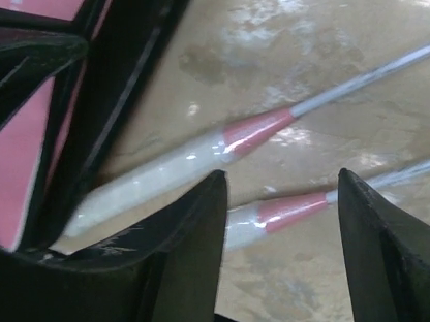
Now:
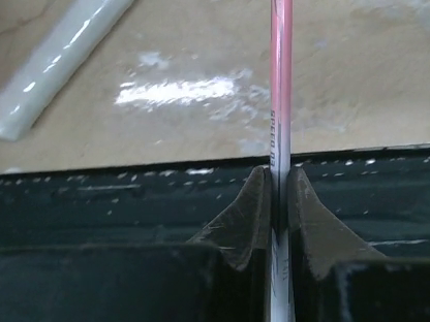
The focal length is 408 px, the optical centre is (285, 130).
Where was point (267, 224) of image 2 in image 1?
on the gripper
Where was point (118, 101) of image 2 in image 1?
hidden
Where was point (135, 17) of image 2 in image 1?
hidden
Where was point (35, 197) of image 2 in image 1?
hidden
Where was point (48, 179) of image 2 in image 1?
hidden
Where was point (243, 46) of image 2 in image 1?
[281, 243]
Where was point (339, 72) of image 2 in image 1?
hidden
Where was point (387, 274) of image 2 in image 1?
on the gripper
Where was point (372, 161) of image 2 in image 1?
out of view
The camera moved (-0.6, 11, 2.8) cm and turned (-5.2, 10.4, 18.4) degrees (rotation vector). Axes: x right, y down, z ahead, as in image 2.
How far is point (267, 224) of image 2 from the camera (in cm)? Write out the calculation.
Same point in image 1: it moves with the camera, so can't triangulate
Depth by eye: about 9.4 cm
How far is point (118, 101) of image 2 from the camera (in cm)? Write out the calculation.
Same point in image 1: hidden, so can't triangulate
Depth by eye: about 27.2 cm
